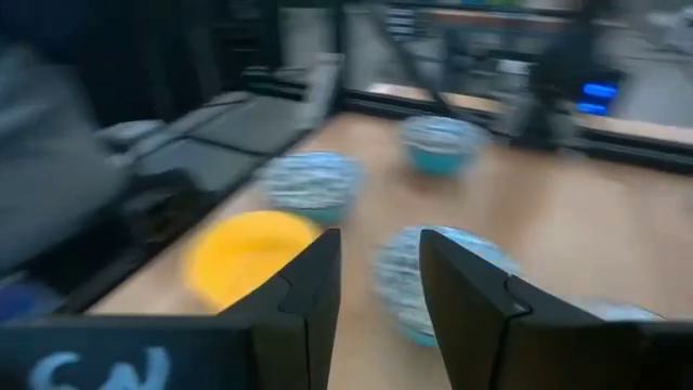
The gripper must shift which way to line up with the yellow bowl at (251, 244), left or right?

left

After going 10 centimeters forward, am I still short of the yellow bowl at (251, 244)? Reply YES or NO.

YES

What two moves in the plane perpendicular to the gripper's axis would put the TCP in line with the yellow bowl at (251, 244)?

left: 11.6 centimeters and down: 13.1 centimeters

